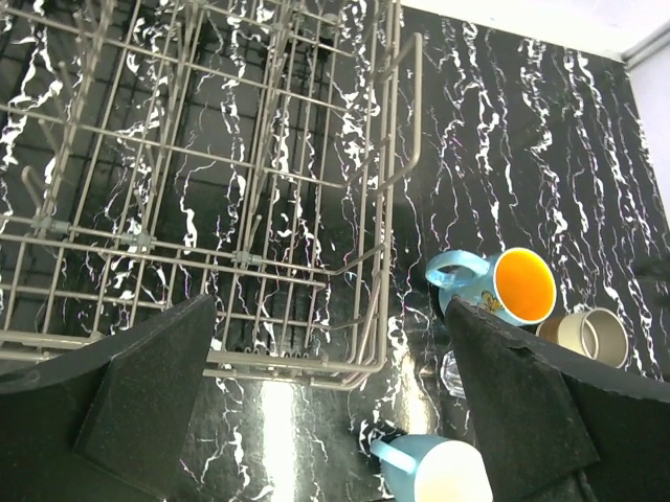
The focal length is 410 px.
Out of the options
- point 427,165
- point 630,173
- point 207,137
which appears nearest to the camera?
point 207,137

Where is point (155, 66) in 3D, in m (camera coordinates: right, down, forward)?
(-0.220, -0.229, 0.491)

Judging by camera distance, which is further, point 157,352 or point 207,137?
point 207,137

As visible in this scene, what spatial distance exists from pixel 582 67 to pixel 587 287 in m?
0.436

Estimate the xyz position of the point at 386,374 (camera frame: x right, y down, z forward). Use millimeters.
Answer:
(60, 144, 489)

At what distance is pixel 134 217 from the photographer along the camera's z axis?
441 mm

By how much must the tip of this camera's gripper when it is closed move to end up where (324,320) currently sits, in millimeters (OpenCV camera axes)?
(-13, 58, 332)

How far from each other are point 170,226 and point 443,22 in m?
0.555

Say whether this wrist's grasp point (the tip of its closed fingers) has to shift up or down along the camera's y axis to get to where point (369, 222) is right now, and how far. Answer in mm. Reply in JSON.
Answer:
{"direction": "up", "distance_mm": 62}

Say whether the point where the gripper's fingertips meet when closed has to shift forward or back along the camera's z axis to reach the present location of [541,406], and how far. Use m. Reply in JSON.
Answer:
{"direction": "back", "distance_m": 0.063}

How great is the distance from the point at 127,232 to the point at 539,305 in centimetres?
46.1

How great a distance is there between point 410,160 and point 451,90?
1.252 feet

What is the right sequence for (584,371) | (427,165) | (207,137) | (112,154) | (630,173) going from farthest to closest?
(630,173), (427,165), (207,137), (112,154), (584,371)

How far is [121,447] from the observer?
8.6 centimetres

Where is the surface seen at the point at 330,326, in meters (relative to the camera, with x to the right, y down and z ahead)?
(-0.007, 0.084, 0.477)

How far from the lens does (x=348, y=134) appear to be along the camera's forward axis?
21.92 inches

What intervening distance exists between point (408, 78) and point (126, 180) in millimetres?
424

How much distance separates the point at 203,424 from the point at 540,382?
1.313 ft

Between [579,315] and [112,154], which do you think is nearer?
[112,154]

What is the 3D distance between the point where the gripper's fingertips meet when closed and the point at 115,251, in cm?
31.1

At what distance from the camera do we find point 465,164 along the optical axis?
24.05 inches

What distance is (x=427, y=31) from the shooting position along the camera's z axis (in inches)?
25.84

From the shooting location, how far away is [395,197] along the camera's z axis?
1.824ft

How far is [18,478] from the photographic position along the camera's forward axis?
61 millimetres

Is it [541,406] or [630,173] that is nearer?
[541,406]

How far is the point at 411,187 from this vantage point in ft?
1.867

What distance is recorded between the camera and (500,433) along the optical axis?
0.106 meters
